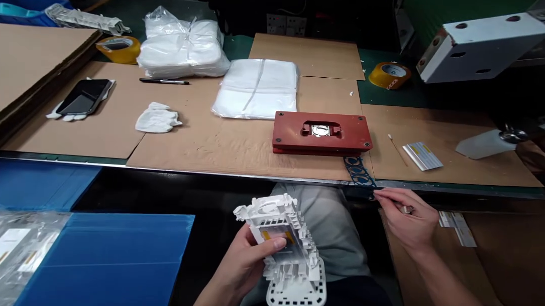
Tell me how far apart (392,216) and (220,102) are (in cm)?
49.9

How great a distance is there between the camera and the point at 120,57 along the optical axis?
0.534m

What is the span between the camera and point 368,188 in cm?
28.9

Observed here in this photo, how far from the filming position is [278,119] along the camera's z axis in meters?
0.357

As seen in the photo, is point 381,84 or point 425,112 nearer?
point 425,112

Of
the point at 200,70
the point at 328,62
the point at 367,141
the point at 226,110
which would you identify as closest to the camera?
the point at 367,141

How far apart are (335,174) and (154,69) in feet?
1.970

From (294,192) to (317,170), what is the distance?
0.113 m

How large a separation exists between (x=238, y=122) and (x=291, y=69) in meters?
0.302

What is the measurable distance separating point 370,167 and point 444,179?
0.593 feet

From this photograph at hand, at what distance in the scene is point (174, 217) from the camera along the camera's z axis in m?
0.374

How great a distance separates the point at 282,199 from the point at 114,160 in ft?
1.286

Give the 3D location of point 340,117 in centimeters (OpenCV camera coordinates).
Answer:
(15.7, -10.7, 35.7)

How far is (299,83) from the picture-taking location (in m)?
0.506

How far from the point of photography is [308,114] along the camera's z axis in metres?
0.364

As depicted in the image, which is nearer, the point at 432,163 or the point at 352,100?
the point at 432,163

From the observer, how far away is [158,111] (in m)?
0.429

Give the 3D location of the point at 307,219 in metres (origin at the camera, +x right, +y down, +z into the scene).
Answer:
(0.085, 0.214, 0.379)

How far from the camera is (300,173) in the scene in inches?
14.00

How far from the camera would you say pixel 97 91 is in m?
0.470

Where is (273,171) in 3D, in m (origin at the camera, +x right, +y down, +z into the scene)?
(0.003, 0.057, 0.361)

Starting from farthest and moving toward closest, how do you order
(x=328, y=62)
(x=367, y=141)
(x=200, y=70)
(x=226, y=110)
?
(x=328, y=62) > (x=200, y=70) > (x=226, y=110) > (x=367, y=141)
